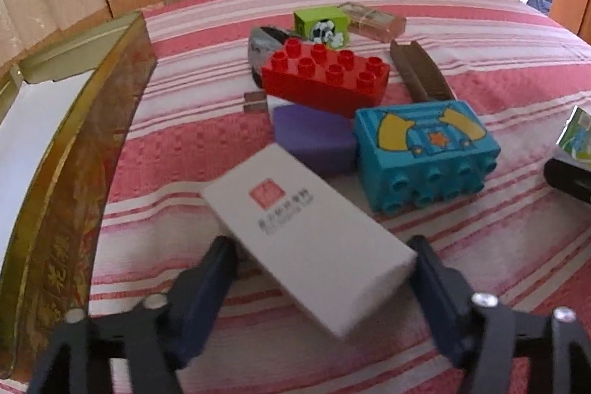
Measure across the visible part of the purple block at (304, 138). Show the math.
Physical size: about 4.0 cm
Endpoints: (274, 131), (356, 152)
Size in pixels = sqrt((356 - 274)^2 + (152 - 131)^2) = 85 px
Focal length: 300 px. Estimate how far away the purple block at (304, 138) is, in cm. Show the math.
Distance from the camera = focal length * physical size / size in pixels = 300 * 4.0 / 85 = 14.1 cm
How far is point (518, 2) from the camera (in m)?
0.453
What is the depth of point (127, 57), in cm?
17.8
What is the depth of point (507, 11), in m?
0.392
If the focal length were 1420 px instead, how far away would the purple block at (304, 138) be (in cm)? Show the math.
Distance from the camera = focal length * physical size / size in pixels = 1420 * 4.0 / 85 = 66.8 cm
